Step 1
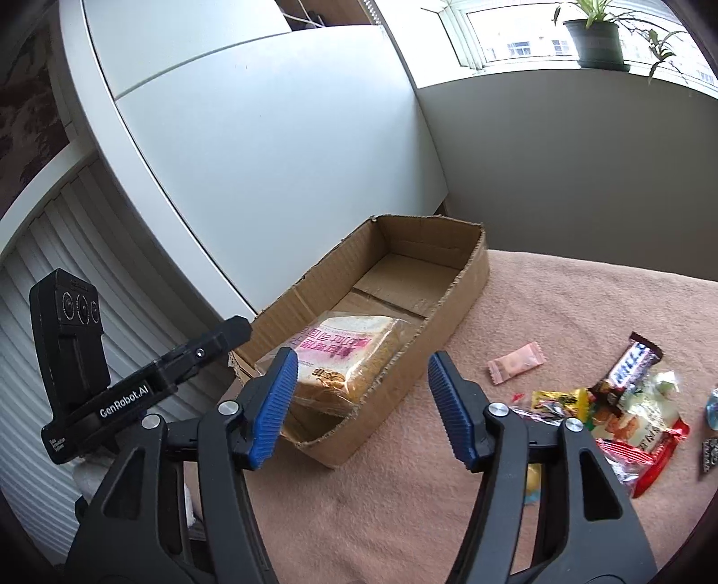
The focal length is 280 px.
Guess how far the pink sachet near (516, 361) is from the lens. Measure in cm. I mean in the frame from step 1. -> 19.3 cm
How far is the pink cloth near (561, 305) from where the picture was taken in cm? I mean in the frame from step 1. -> 21.1 cm
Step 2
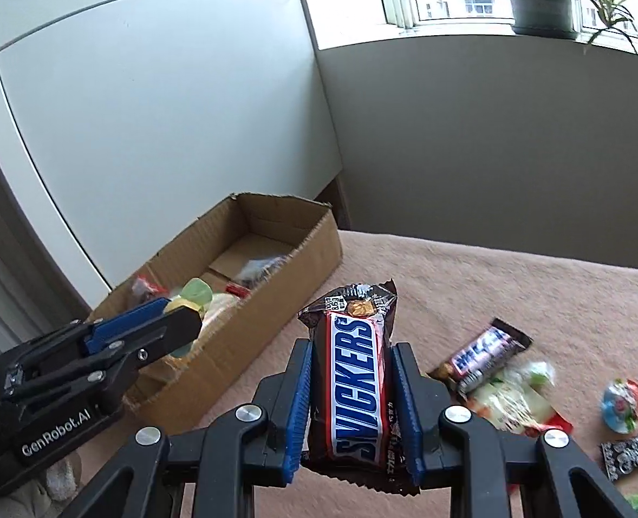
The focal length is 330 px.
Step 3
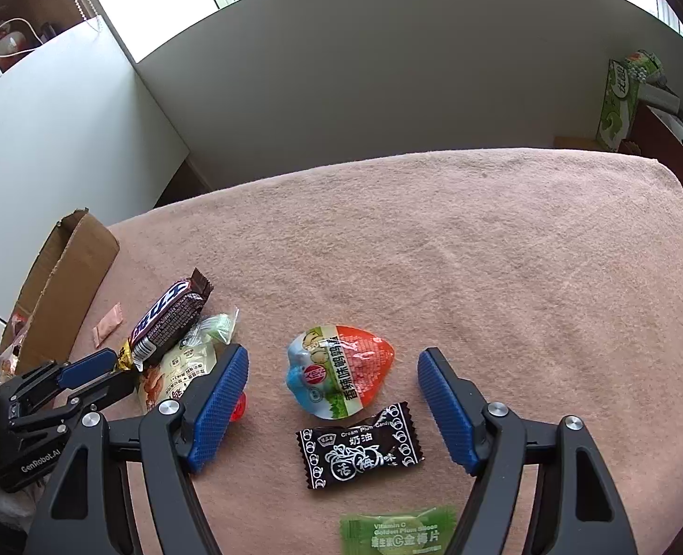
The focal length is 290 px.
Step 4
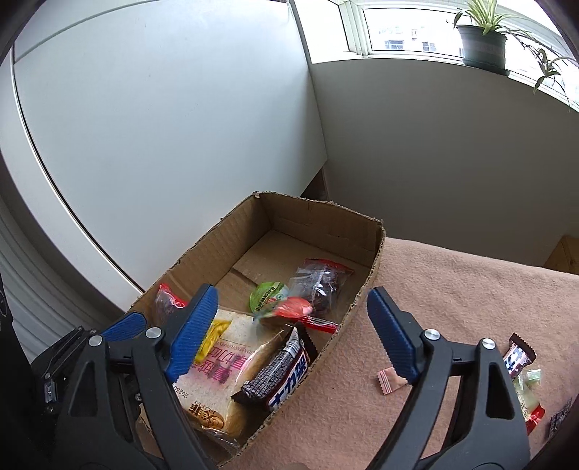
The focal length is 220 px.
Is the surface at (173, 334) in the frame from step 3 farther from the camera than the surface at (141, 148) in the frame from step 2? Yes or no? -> no
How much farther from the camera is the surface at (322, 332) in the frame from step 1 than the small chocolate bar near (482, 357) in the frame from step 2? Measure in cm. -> 4.8 cm
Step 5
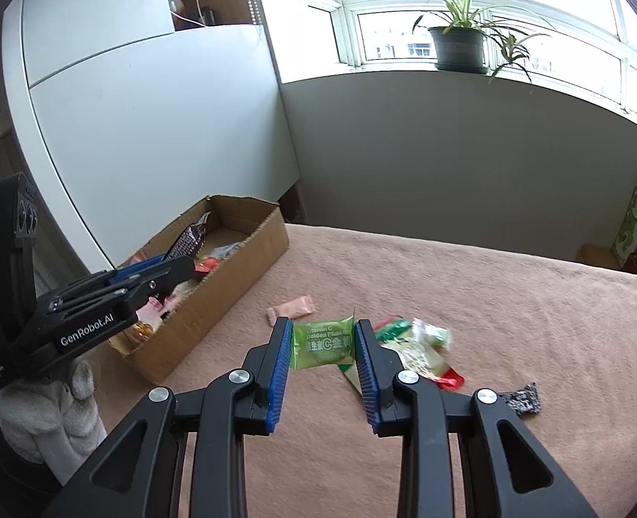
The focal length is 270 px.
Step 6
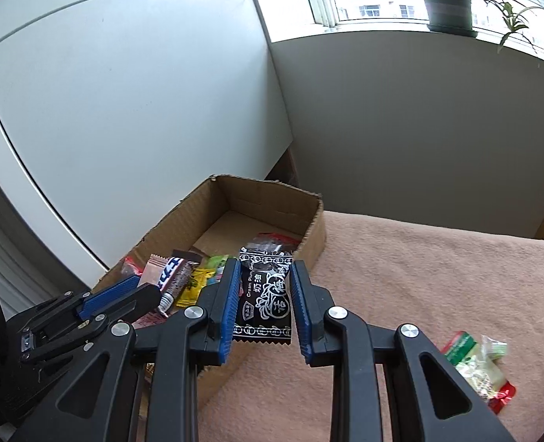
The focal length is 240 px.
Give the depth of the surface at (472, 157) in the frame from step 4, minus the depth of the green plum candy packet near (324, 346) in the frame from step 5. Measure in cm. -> 31.3 cm
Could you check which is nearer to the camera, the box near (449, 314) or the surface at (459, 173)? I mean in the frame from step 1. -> the box near (449, 314)
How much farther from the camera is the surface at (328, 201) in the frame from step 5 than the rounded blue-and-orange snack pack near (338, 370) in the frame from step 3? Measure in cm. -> 73.8 cm
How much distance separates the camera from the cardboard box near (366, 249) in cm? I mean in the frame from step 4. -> 21.2 cm
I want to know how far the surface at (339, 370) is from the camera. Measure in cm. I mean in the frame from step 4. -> 15.6 cm
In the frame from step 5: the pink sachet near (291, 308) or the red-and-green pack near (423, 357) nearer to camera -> the red-and-green pack
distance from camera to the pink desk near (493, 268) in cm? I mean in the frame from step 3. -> 13.6 cm
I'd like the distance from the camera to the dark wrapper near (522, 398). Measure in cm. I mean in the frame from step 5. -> 14.4 cm
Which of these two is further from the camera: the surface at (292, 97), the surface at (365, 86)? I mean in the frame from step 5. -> the surface at (292, 97)
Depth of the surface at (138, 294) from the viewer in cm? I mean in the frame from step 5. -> 11.4 cm
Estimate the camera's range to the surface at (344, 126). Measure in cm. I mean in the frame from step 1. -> 42.9 cm
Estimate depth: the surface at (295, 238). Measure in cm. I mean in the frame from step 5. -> 36.6 cm
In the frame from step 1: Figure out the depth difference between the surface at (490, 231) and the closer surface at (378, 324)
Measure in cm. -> 49.6 cm
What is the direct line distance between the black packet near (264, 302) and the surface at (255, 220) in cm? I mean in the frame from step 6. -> 21.5 cm
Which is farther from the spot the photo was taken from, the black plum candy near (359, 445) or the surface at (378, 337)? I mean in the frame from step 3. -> the surface at (378, 337)
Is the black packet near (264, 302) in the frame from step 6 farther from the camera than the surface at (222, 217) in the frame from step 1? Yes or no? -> no
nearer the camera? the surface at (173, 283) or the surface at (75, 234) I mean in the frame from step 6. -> the surface at (173, 283)
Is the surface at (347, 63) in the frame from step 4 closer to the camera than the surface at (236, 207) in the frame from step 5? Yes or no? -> no
